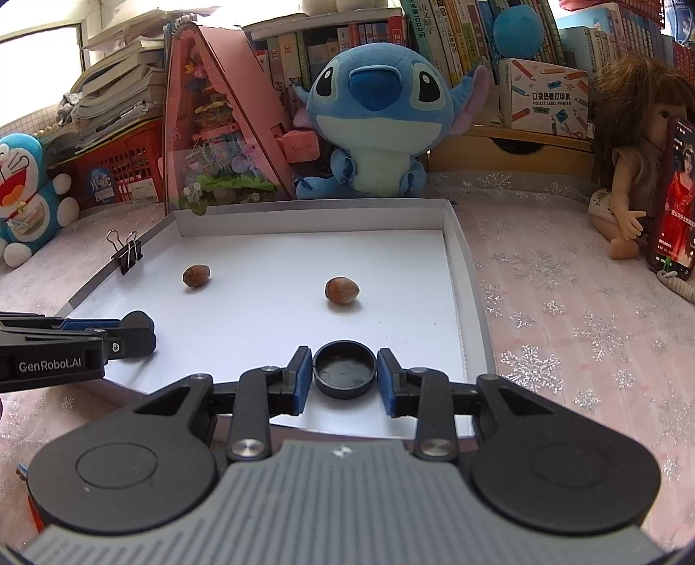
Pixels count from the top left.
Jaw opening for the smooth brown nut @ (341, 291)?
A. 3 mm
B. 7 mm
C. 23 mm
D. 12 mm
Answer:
C
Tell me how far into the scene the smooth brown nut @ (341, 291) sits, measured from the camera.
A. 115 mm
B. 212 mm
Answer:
B
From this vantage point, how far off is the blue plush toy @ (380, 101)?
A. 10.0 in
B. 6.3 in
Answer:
A
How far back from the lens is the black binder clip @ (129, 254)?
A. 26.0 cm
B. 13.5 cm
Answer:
A
